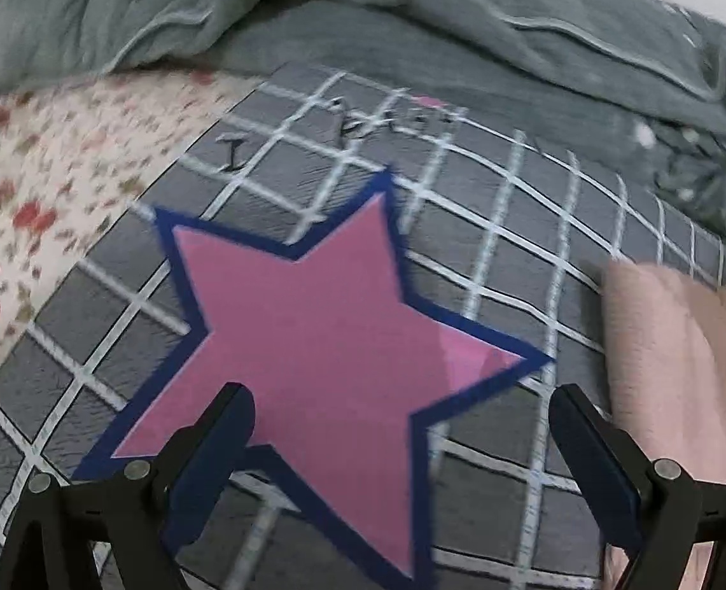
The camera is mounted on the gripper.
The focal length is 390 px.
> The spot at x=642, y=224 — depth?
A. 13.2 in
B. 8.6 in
B
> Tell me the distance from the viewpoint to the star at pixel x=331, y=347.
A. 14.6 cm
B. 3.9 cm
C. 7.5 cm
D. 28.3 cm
A
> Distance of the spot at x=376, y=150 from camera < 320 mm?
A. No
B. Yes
B
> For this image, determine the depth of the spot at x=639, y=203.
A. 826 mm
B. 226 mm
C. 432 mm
B
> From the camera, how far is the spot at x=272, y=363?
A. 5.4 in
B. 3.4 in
A
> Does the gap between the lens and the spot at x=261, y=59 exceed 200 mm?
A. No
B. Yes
B
